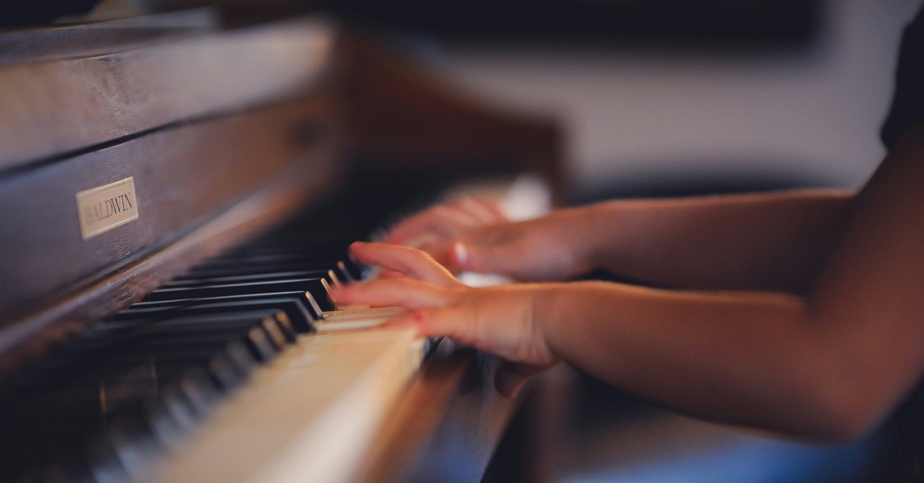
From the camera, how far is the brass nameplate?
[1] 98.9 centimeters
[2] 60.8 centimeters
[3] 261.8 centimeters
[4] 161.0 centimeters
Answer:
2
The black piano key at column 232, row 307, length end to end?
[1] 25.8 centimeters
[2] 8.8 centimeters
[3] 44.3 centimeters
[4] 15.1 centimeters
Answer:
2
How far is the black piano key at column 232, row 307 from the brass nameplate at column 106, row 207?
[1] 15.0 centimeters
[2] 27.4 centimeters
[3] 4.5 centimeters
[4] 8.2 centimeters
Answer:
4
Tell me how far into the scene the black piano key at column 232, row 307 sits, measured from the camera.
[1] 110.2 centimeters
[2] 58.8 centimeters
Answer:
2
